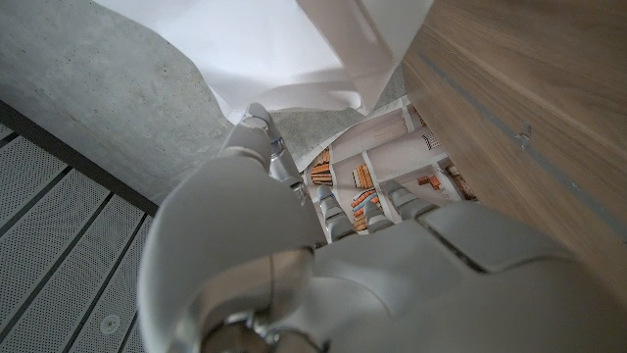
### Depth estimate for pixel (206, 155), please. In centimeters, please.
112.6

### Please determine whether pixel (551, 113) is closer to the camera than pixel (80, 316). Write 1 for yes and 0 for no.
1

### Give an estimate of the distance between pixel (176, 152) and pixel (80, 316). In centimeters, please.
74.7

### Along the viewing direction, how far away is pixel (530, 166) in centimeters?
33.4

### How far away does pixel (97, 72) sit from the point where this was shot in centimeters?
85.2

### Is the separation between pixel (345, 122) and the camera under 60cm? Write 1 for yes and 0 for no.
0

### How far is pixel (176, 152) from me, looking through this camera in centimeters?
111.0

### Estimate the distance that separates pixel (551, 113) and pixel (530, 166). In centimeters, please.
9.6

